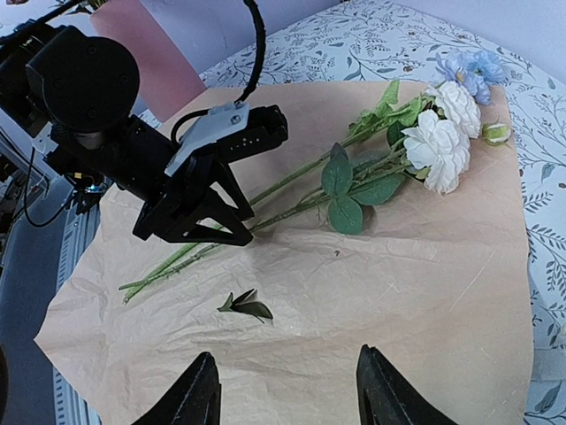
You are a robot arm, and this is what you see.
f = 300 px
Prompt: Which direction should the gripper move sideways to give the paper @ <427, 288> a wide berth?
Response: Left

Prompt: Is the gripper located left or right of the green leaf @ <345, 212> in the camera view?
Response: Left

Prompt: Compared to the paper @ <427, 288>, which way vertically is the green leaf in the image, down or up?
Response: Up

